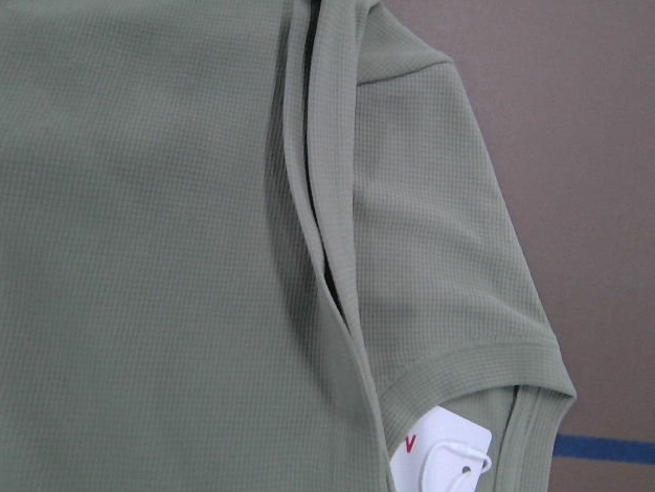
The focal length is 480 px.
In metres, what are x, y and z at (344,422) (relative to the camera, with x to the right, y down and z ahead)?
(0.007, 0.074, 0.204)

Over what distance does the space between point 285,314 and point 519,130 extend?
0.153m

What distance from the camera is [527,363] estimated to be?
0.704ft

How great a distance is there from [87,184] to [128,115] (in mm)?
37

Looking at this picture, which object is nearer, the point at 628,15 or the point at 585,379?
the point at 585,379

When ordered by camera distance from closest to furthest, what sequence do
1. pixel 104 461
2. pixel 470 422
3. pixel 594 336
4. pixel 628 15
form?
pixel 104 461 < pixel 470 422 < pixel 594 336 < pixel 628 15

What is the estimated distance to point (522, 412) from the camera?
21.5 centimetres

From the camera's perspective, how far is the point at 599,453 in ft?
0.727

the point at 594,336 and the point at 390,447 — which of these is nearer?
the point at 390,447

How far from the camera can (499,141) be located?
0.246 m

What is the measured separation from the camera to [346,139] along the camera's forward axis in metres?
0.229

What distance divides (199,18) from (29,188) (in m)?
0.112

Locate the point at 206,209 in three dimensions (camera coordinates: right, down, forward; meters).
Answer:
(-0.054, -0.016, 0.217)

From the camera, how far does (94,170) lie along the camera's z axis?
8.38 inches

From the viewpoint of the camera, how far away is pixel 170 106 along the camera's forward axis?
224 millimetres

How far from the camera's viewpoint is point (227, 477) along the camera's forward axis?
0.638ft

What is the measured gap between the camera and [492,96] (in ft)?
0.825

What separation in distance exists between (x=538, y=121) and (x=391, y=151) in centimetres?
8.2

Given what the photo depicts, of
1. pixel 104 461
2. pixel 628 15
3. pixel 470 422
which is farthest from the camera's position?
pixel 628 15

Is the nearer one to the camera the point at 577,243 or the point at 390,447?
the point at 390,447

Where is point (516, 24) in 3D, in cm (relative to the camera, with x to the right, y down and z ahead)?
(10.3, -12.1, 26.3)

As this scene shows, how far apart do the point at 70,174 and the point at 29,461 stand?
0.117 m

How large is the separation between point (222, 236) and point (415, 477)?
0.133m
